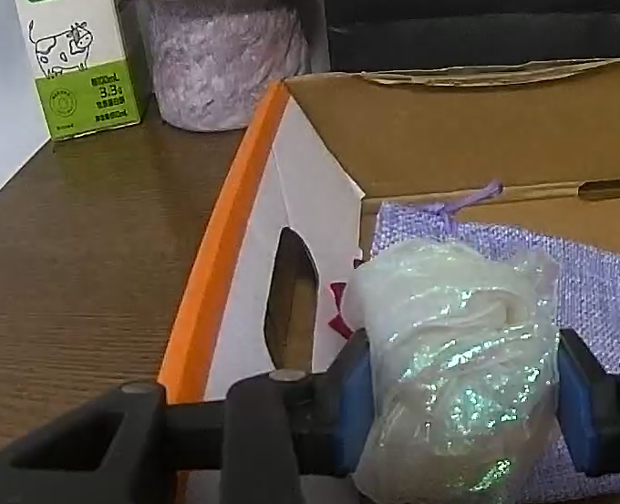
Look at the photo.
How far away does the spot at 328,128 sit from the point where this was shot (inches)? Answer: approx. 11.9 in
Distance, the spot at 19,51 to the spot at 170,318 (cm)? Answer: approx. 39.8 cm
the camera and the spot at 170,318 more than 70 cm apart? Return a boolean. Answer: false
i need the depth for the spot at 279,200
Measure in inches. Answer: approx. 9.4 in
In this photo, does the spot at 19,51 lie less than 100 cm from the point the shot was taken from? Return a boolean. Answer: true
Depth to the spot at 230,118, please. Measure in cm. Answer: approx. 42.9 cm
